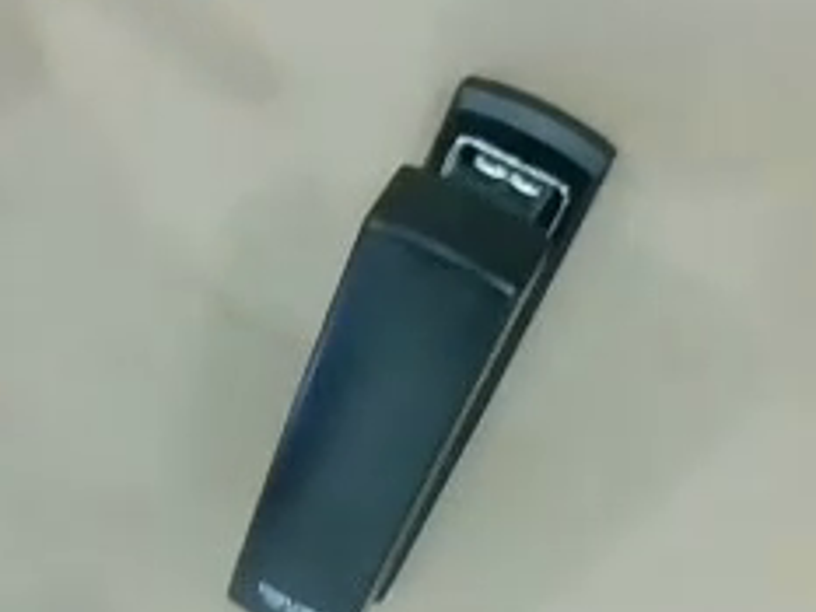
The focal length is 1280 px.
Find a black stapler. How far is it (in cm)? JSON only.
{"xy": [467, 236], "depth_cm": 19.6}
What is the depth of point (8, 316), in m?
0.299
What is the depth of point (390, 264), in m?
0.196
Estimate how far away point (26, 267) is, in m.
0.292
